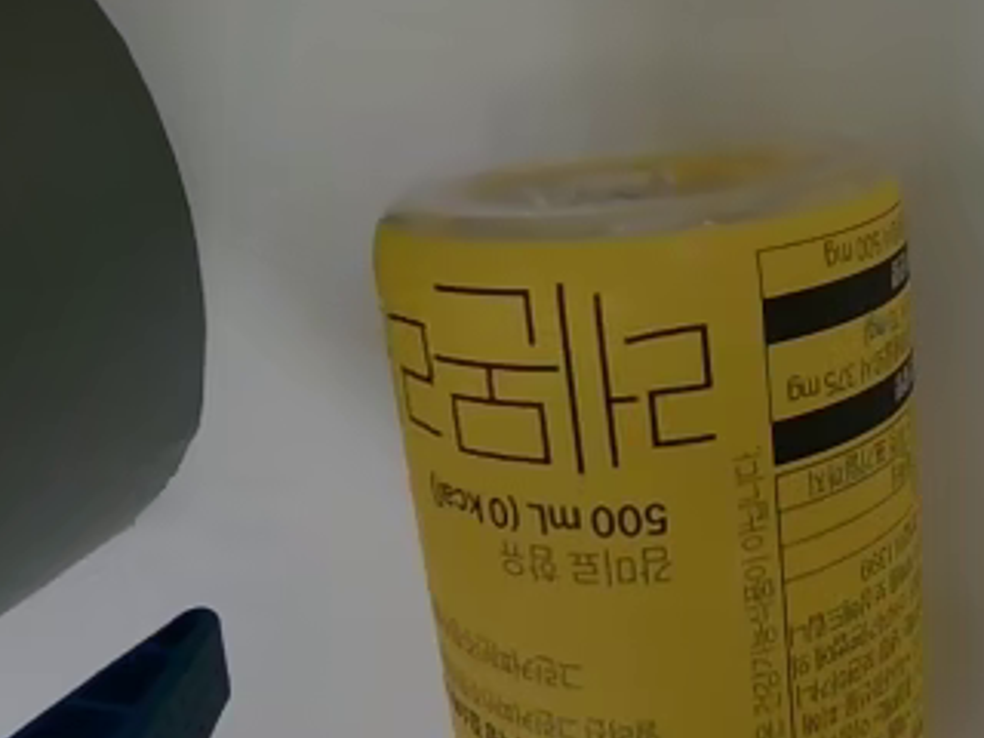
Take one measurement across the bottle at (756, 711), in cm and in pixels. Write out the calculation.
Physical size ≈ 5.7 cm
Edges: (454, 725), (924, 704)
Apparent size = √((924 - 454)² + (725 - 704)²) = 470 px
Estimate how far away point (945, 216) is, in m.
0.163
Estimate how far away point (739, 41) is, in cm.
17.0
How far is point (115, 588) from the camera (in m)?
0.280
